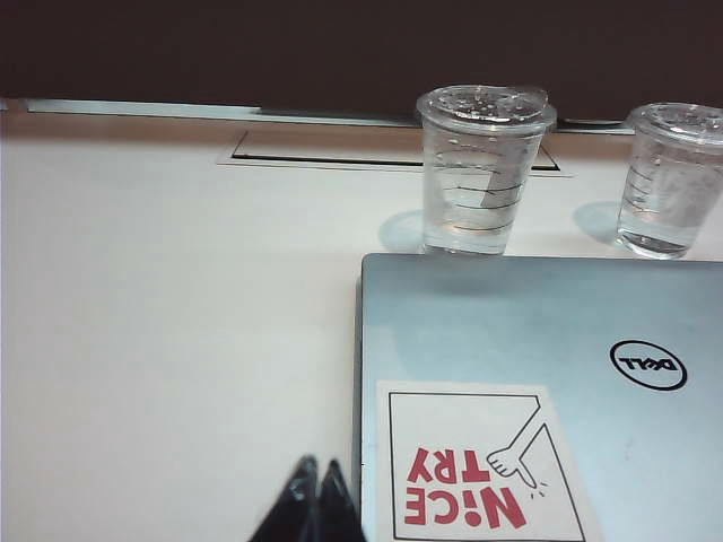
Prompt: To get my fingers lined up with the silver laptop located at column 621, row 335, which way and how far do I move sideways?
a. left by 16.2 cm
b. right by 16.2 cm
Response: b

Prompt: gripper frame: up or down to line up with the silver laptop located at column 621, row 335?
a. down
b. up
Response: a

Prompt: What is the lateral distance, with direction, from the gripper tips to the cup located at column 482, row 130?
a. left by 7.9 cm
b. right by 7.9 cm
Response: b

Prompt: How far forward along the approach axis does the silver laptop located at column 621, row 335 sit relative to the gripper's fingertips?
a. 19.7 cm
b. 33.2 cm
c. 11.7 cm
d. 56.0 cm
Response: a

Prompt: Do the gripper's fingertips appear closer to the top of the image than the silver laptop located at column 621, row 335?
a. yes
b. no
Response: b

